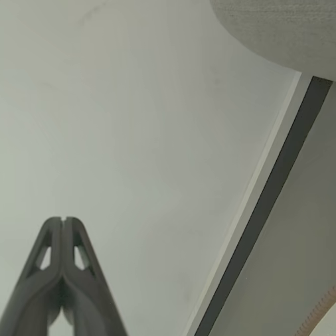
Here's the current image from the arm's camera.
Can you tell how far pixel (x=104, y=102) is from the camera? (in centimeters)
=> Approximately 54.8cm.
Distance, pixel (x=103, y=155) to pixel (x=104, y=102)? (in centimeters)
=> Approximately 9.2cm.
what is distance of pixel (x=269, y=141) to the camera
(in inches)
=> Approximately 27.2in.
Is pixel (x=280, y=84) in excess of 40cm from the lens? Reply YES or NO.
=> YES.
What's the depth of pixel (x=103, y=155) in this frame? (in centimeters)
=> Approximately 58.3cm.
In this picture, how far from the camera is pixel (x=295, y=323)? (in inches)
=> Approximately 26.0in.
